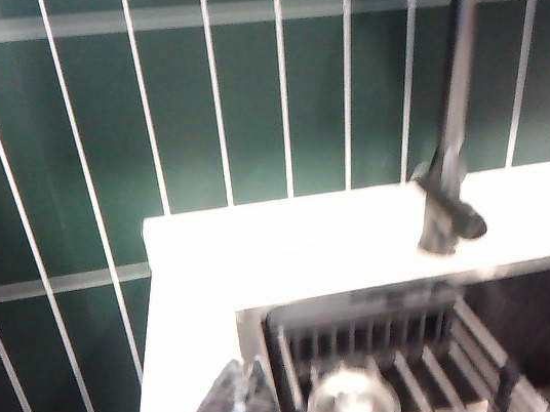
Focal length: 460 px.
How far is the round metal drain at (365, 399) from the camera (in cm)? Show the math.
Real span: about 8.4 cm
Edges: (309, 399), (397, 399)
Span in the image = 397 - 309 = 88 px
Depth = focal length * real span / span in the image = 460 * 8.4 / 88 = 43.9 cm
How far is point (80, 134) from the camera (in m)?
0.513
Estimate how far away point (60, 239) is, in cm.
55.4
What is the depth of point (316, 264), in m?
0.562
